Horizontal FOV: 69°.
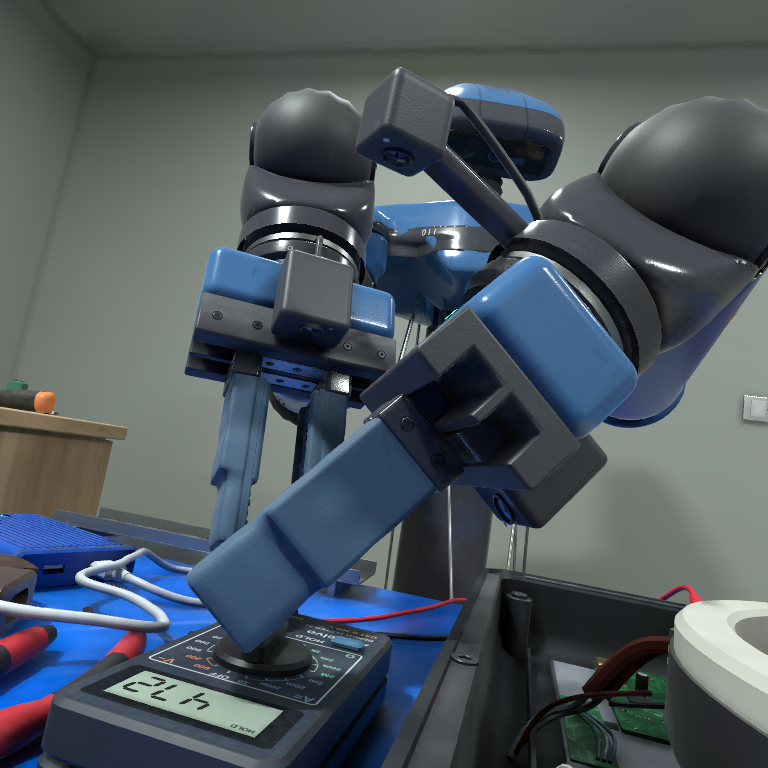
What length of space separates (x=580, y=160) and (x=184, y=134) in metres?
1.783

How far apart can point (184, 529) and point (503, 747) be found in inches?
14.79

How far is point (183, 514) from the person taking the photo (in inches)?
89.01

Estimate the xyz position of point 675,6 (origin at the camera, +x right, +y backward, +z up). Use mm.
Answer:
(1058, -2014, 1370)

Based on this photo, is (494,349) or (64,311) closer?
(494,349)

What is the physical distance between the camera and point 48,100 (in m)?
2.570

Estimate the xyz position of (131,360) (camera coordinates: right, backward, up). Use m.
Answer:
(-1.111, -2.442, 0.103)

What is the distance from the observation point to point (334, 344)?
10.06 inches

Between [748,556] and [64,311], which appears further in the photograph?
[64,311]

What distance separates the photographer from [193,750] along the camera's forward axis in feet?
0.445

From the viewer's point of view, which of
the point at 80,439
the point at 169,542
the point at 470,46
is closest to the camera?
the point at 169,542

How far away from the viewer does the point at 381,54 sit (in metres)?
2.459

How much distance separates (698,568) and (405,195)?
175.8 centimetres

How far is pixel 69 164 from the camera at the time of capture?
8.902 ft

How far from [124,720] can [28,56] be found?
10.323 feet

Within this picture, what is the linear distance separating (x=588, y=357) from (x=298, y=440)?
0.159 m

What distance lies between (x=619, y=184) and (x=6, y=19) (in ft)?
10.053

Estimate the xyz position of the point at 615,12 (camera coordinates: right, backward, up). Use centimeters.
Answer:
(86.7, -207.7, 139.1)

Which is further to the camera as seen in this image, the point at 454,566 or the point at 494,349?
the point at 454,566

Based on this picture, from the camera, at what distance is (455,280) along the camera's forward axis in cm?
90.6

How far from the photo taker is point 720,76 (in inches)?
83.82

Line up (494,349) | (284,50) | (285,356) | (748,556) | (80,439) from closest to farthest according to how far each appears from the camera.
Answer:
(494,349) < (285,356) < (80,439) < (748,556) < (284,50)

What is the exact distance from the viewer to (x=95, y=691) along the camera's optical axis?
154 mm
